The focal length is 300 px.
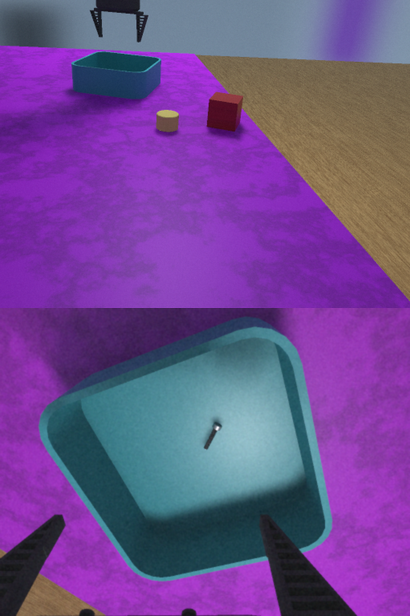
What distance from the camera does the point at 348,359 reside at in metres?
0.223

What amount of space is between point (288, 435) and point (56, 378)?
7.72 inches

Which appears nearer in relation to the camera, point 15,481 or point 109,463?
point 109,463

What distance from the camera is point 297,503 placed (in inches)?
11.17

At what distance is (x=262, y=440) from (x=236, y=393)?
0.047 metres

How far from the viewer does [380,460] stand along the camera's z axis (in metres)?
0.266

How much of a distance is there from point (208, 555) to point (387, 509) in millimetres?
182

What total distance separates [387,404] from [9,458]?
33.5cm

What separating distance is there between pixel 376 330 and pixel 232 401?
0.113 meters

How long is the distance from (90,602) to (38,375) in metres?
0.294

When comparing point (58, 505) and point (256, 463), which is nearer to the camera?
point (256, 463)

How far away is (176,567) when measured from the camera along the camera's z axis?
0.273 metres

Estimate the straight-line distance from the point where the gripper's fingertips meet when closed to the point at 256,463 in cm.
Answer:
13.1

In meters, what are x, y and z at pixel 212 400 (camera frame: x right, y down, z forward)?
(0.006, -0.049, 0.241)

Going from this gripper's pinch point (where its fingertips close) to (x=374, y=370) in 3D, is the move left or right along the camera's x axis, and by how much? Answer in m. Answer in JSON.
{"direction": "right", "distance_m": 0.152}

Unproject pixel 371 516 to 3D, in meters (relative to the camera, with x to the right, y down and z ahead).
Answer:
(0.167, 0.055, 0.299)

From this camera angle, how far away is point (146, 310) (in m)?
0.212

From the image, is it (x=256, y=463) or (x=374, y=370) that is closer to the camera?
(x=374, y=370)

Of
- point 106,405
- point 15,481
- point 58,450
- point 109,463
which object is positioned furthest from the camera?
point 15,481

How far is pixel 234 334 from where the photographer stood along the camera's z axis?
162 millimetres

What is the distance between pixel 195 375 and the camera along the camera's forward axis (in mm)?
231

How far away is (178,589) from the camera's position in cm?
36.9

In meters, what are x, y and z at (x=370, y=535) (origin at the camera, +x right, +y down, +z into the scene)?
(0.173, 0.076, 0.311)

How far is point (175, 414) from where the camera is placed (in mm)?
248

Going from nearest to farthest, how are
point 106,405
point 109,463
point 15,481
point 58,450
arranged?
point 58,450
point 106,405
point 109,463
point 15,481

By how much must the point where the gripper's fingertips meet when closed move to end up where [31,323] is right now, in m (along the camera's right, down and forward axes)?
(-0.104, -0.133, 0.057)
